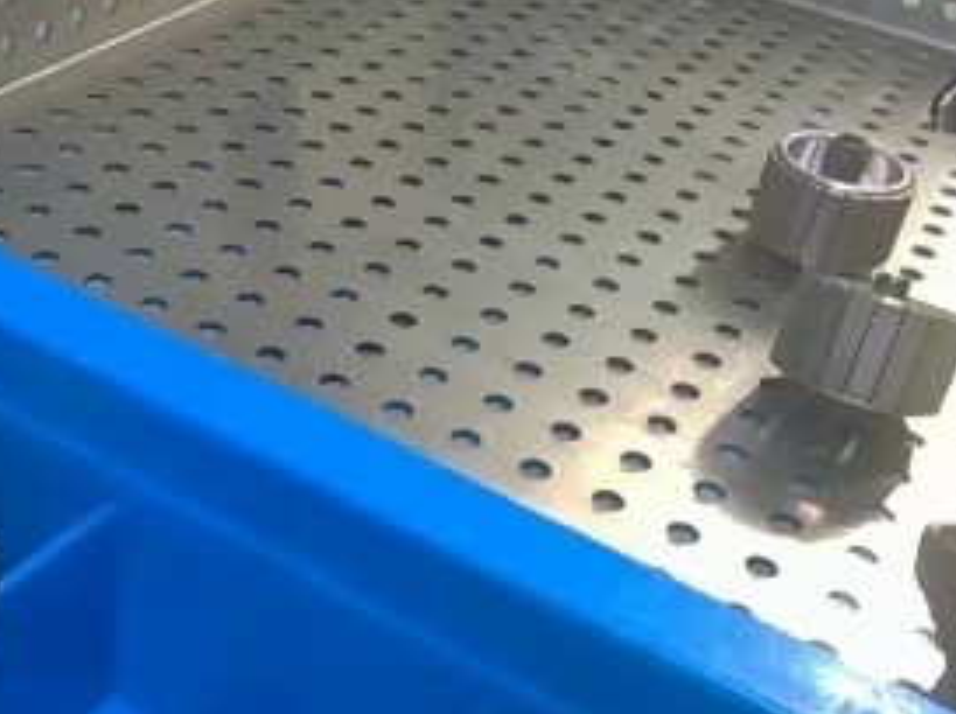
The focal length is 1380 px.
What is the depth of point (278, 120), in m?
0.37
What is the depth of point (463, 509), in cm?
15.2
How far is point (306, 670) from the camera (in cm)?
16.5
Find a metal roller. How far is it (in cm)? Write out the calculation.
Pixel: (828, 211)
Endpoints: (760, 175), (901, 228)
Apparent span = √((901 − 760)² + (228 − 175)²) = 151 px
Actual span ≈ 3.5 cm
Distance from the camera = focal length × actual span ÷ apparent span = 1380 × 3.5 ÷ 151 = 32.0 cm
